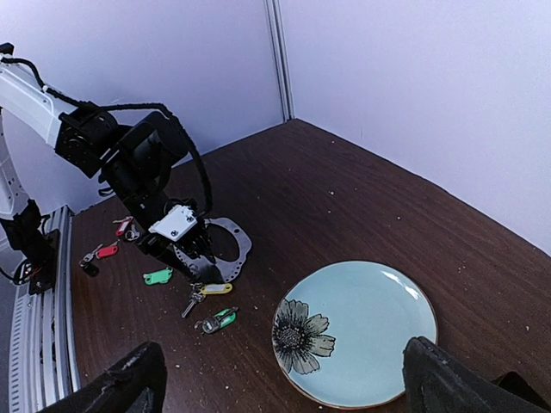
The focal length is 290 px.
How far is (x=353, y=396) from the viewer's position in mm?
249

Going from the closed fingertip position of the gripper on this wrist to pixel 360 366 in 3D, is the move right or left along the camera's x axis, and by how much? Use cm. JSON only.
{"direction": "right", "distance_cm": 8.9}

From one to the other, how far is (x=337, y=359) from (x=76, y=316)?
0.41 meters

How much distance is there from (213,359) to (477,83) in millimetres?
551

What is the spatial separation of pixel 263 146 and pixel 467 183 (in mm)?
488

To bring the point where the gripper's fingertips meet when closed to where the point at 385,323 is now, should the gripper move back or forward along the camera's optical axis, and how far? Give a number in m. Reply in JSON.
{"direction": "forward", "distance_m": 0.227}

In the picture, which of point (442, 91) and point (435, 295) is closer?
point (435, 295)

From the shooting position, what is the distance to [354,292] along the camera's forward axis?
0.36 m

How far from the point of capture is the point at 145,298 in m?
0.41

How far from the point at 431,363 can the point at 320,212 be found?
0.44m

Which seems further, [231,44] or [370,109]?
[231,44]

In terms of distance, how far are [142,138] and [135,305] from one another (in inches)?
10.02

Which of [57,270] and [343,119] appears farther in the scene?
[343,119]

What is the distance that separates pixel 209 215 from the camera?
547mm

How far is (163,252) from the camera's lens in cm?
36.0

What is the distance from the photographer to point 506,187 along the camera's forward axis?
0.39 meters

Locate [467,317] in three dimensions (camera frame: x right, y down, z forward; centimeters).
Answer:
(24.5, 14.7, 30.6)

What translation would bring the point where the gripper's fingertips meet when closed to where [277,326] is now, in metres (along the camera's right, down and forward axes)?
(-0.003, 0.090, 0.235)

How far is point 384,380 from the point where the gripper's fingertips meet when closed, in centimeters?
24.0

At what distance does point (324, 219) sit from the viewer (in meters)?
0.49

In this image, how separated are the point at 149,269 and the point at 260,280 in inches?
7.74

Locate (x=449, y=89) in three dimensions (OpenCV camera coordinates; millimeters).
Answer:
(290, -195, 414)

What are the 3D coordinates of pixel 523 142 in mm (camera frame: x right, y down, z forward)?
(372, -95, 332)

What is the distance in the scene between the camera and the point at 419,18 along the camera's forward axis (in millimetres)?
391

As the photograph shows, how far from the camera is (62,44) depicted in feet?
1.58

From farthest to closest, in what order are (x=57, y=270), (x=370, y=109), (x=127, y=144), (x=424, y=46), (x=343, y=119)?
(x=343, y=119), (x=370, y=109), (x=57, y=270), (x=424, y=46), (x=127, y=144)

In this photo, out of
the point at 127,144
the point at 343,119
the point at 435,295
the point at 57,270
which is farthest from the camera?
the point at 343,119
